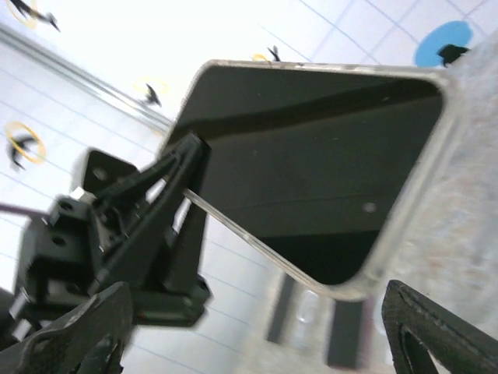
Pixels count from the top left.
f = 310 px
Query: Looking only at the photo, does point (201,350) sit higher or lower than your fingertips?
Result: Lower.
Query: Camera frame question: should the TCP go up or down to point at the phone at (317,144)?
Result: Up.
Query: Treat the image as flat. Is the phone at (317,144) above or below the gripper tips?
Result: Above.
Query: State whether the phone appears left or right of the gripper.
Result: Right.
